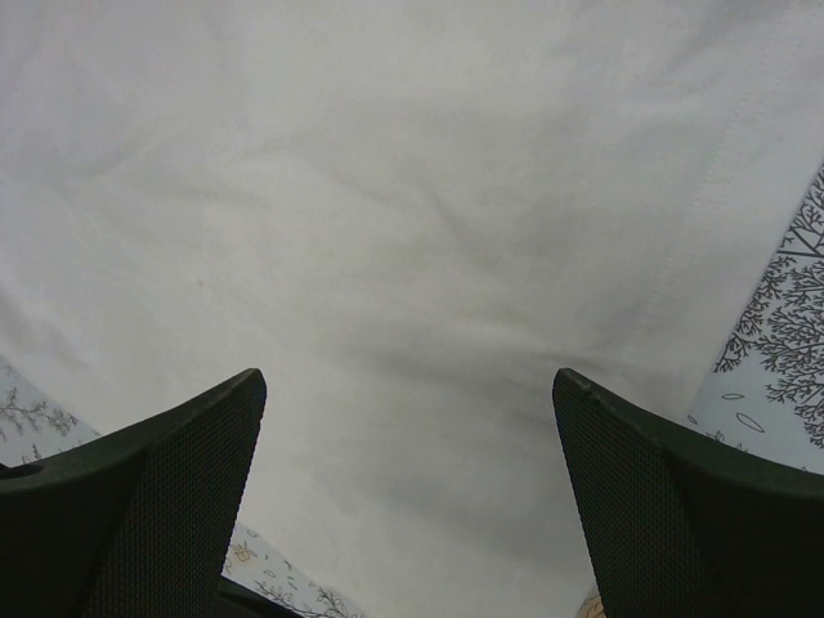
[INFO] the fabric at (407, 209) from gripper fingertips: 75 mm.
